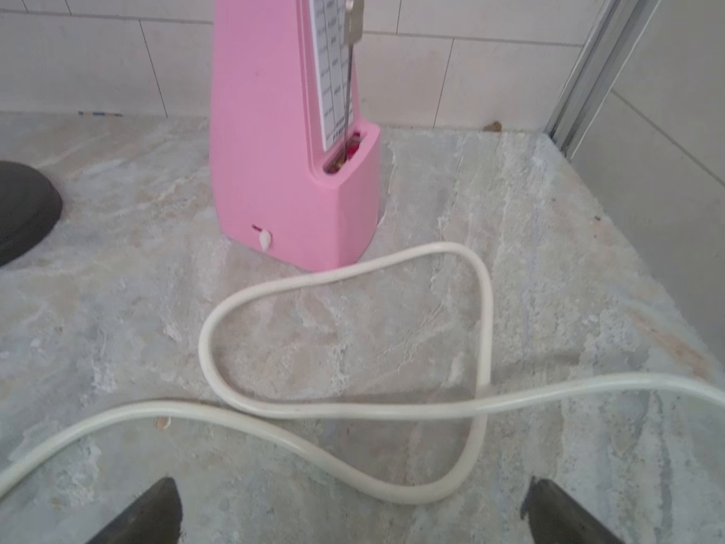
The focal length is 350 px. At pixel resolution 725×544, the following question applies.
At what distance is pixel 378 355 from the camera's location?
0.214 m

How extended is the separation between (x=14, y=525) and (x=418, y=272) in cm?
24.7

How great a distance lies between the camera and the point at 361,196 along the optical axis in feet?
0.780

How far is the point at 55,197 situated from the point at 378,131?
0.252 meters

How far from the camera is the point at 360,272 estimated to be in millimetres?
250

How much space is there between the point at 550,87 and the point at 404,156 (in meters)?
0.209

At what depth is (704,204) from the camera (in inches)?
12.32

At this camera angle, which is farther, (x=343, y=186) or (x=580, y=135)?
(x=580, y=135)

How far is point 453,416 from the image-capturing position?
179 millimetres

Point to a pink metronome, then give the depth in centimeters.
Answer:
(294,120), 19.5 centimeters

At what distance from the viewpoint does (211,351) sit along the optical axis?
205 mm

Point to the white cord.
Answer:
[354, 411]

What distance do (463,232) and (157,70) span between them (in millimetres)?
357

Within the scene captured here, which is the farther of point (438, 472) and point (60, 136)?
point (60, 136)

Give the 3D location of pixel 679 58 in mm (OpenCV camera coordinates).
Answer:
(285, -178, 339)

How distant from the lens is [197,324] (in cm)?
21.6

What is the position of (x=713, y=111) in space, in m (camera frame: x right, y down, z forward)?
(0.291, -0.123, 0.311)

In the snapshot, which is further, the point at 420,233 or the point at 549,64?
the point at 549,64

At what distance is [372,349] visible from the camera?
0.216 metres
